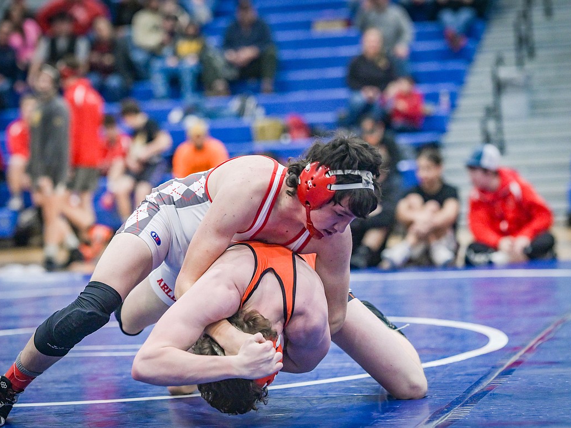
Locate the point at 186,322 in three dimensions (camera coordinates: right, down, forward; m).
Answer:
(-0.32, 0.36, 2.80)

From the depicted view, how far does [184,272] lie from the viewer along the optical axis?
3.09 m

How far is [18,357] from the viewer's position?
10.9 feet

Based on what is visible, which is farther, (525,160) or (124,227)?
(525,160)

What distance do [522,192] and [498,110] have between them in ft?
10.7

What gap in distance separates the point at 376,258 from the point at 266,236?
14.1 feet

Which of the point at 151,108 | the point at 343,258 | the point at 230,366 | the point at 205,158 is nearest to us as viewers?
the point at 230,366

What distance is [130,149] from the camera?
9.84 metres

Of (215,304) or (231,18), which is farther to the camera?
(231,18)

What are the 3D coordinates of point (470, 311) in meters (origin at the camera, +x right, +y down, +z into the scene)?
(1.10, 0.58, 5.08)

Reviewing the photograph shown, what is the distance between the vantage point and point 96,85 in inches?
474

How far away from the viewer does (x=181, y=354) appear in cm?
271

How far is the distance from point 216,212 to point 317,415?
0.83 m

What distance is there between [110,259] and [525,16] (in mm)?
8889

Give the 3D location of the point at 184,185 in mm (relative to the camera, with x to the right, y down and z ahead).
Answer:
(-431, -121, 3642)

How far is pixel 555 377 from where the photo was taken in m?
3.41

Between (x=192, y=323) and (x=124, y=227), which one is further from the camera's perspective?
(x=124, y=227)

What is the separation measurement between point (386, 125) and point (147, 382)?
7.30 m

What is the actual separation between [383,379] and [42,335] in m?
1.31

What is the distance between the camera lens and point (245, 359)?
2.66 m

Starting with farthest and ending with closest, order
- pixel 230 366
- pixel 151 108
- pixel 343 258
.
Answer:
1. pixel 151 108
2. pixel 343 258
3. pixel 230 366

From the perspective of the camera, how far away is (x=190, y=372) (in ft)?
8.77

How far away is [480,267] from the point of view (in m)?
6.89
